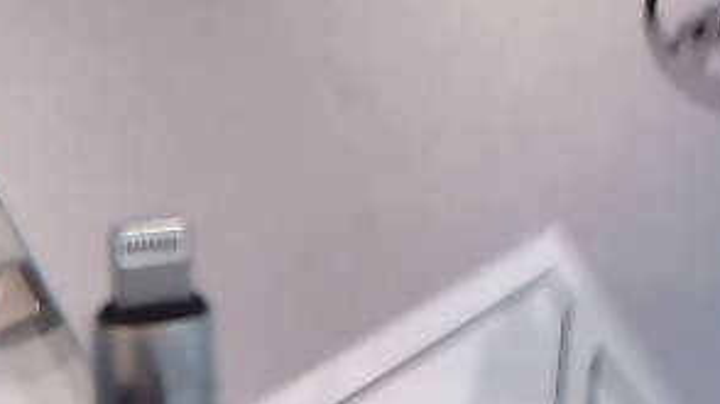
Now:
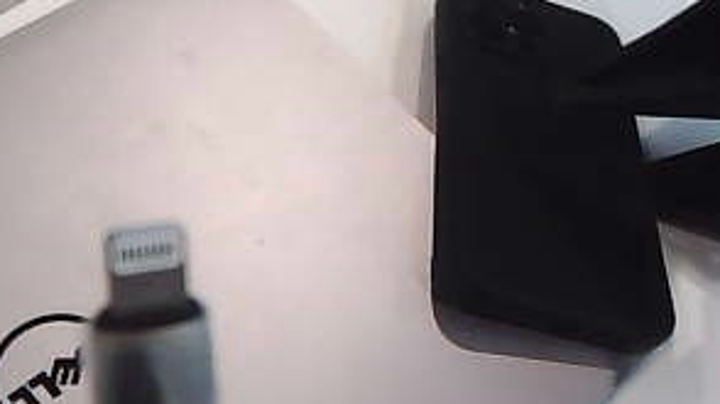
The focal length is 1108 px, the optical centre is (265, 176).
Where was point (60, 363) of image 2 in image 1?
out of view
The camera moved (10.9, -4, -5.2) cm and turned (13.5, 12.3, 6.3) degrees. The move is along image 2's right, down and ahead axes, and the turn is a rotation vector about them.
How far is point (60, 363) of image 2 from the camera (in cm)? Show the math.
In image 1: out of view, so can't triangulate
Depth: about 32.8 cm
